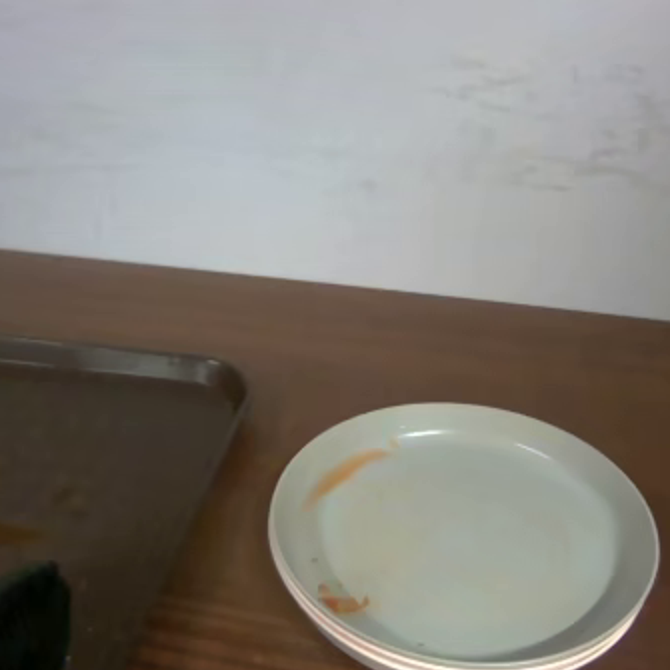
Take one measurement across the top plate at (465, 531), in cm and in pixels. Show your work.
Real size ~ 18.9 cm
Edges: (273, 536), (655, 536)
Apparent size = 655 - 273 = 382 px
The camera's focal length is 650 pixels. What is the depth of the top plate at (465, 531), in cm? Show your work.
Distance = focal length * real size / apparent size = 650 * 18.9 / 382 = 32.2 cm
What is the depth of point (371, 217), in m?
0.591
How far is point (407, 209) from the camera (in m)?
0.584
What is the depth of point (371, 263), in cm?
61.3
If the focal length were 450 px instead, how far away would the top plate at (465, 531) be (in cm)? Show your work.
Distance = focal length * real size / apparent size = 450 * 18.9 / 382 = 22.3 cm
